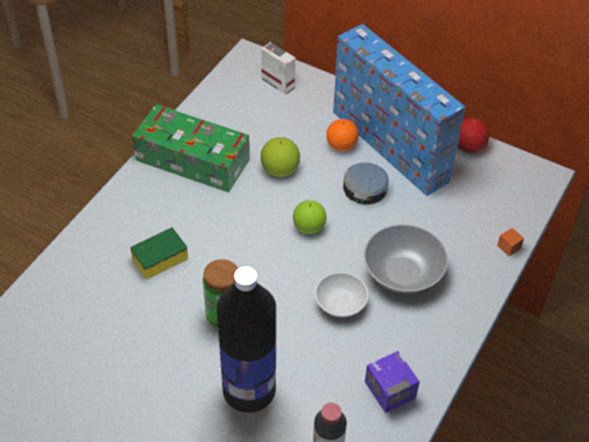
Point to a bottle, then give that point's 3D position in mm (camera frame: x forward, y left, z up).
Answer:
(329, 424), at (1526, -53, -305)

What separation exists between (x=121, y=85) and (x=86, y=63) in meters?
0.156

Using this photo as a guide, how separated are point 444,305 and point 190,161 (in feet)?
1.784

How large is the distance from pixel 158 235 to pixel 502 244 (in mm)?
620

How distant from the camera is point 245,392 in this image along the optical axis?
159.1 cm

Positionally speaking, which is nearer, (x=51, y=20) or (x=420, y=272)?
(x=420, y=272)

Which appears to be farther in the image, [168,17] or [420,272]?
[168,17]

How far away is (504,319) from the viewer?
2.676 metres

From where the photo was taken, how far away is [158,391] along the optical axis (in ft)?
5.452

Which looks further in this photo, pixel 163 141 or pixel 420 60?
pixel 420 60

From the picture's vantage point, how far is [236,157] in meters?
1.909

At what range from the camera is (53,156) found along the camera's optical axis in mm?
3020

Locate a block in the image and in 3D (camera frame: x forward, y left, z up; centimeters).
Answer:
(510, 241), at (183.4, -38.8, -3.7)

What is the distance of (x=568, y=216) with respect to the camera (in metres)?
2.378

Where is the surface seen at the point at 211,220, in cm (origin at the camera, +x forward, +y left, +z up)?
(189.4, 15.5, 0.1)

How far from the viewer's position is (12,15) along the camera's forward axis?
322.6cm

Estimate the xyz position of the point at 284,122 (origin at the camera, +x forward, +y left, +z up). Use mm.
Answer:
(2061, 20, 200)

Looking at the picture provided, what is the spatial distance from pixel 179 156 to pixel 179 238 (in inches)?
7.20

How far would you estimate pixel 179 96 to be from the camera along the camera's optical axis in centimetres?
319.2
